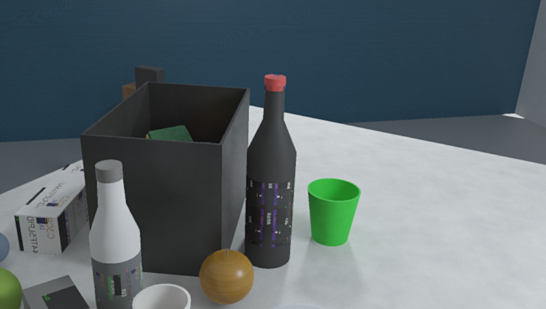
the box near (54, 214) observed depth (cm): 81.4
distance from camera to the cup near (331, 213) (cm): 85.4
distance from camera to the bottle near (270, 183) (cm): 76.4
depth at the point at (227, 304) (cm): 73.7
